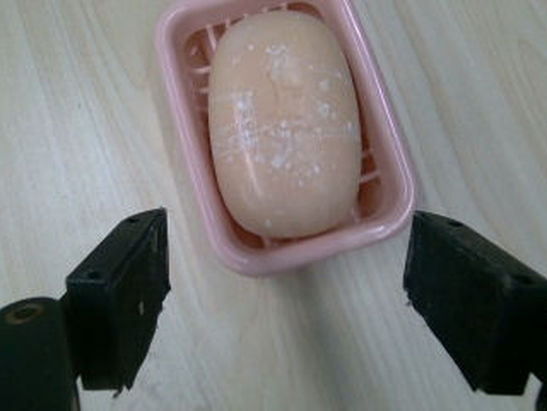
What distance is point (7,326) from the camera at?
5.9 centimeters.
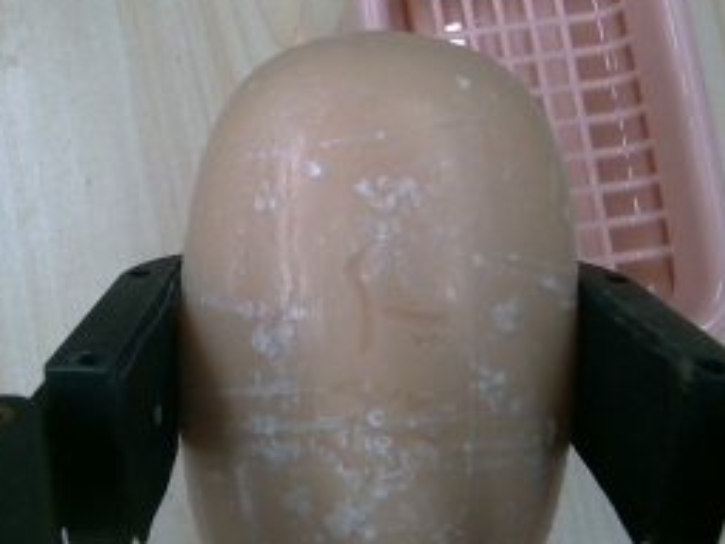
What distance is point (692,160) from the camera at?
16.4 centimeters.
